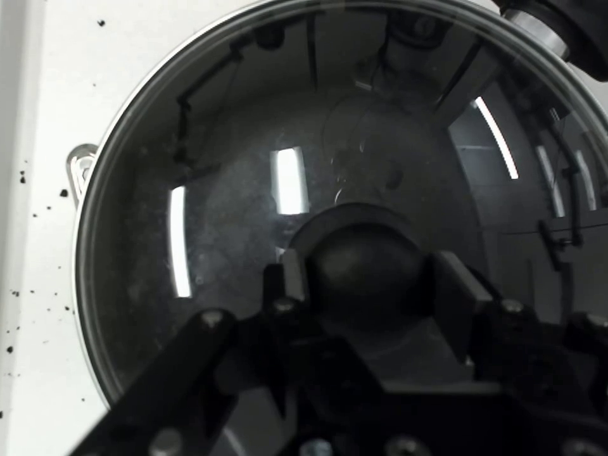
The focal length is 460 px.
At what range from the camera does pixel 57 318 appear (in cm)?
32.5

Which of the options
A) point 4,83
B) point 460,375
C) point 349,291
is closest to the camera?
point 349,291

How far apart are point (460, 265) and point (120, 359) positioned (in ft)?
0.506

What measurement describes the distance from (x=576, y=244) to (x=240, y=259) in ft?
0.476

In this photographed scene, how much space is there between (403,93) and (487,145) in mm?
44

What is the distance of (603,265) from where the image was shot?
8.07 inches

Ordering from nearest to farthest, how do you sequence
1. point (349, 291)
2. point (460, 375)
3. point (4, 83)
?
point (349, 291), point (460, 375), point (4, 83)

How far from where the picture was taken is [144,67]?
0.321 m

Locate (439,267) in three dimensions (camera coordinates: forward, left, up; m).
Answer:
(0.162, -0.046, -0.014)

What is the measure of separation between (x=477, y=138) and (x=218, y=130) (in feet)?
0.379

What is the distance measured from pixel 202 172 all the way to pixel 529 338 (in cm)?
14.8

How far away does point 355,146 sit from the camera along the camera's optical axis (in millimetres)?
206

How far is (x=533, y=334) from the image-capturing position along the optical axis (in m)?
0.116

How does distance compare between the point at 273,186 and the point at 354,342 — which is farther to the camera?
the point at 273,186

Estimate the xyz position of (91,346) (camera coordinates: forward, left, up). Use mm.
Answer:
(205, 96, -53)

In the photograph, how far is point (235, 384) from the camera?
115mm

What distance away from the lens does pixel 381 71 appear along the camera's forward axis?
20.8cm

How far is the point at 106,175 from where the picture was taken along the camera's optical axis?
0.205m

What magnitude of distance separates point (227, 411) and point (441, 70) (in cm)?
16.7

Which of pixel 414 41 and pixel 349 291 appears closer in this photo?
pixel 349 291

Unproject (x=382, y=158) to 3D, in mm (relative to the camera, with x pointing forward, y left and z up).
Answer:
(205, -34, 31)

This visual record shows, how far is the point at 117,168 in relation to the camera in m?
0.206
